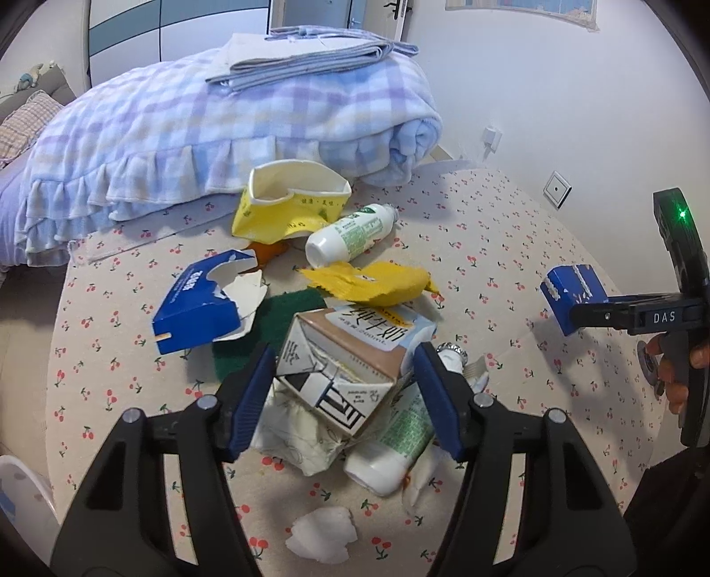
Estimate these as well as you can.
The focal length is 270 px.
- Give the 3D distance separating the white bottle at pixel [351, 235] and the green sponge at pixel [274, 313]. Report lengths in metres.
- Close to 0.101 m.
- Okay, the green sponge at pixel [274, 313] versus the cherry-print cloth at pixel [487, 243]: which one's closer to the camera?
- Closer: the green sponge
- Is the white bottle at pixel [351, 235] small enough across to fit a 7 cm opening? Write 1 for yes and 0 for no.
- 1
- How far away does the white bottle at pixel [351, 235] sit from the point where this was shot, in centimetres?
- I'd say 24.3 cm.
